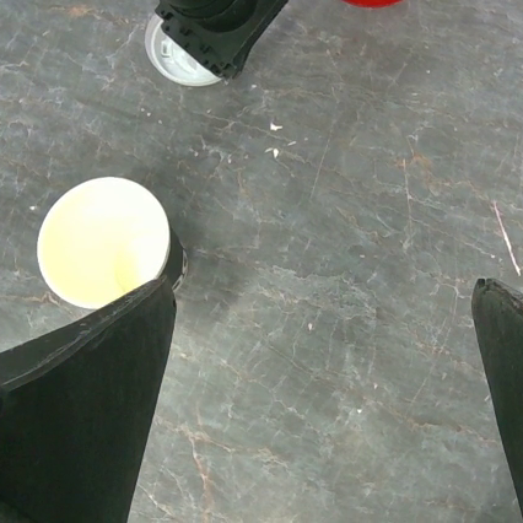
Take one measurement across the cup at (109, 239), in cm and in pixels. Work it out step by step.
True size ≈ 8.8 cm
Opposite edges: (38, 259), (169, 224)
Apparent size = √((169 − 38)² + (259 − 224)²) = 136 px
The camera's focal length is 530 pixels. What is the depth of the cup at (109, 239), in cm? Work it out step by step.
Distance = focal length × true size / apparent size = 530 × 8.8 / 136 = 34.3 cm
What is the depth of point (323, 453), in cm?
42.7
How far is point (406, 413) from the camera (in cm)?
43.5
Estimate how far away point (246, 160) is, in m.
0.482
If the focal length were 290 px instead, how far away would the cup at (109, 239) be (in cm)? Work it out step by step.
Distance = focal length × true size / apparent size = 290 × 8.8 / 136 = 18.8 cm
